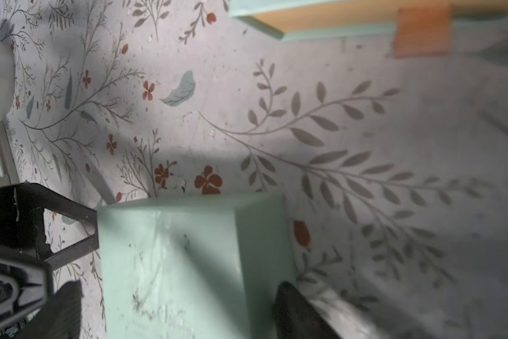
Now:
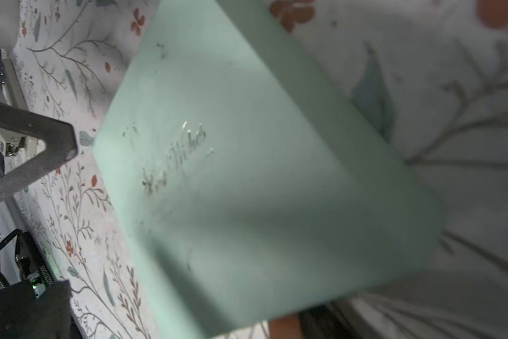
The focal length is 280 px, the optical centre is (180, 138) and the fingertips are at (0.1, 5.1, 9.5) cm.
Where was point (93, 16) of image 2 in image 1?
[77, 122]
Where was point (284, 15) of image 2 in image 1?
[204, 187]
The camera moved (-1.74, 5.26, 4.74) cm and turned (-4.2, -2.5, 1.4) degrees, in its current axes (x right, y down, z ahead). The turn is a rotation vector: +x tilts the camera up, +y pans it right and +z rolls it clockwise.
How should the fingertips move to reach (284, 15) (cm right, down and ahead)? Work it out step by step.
Match in image 1: (204, 187)
Lens distortion: small, but non-square pixels can throw off triangulation
Depth by eye ≈ 9.7 cm
Right of the camera ≈ 3.6 cm
Down from the camera ≈ -4.0 cm
From the fingertips = (right, down, depth) - fingertips = (3.6, -4.0, 9.7) - (0.1, 5.1, 9.5) = (3.5, -9.1, 0.2) cm
Would closing now pinch that exact spot? no
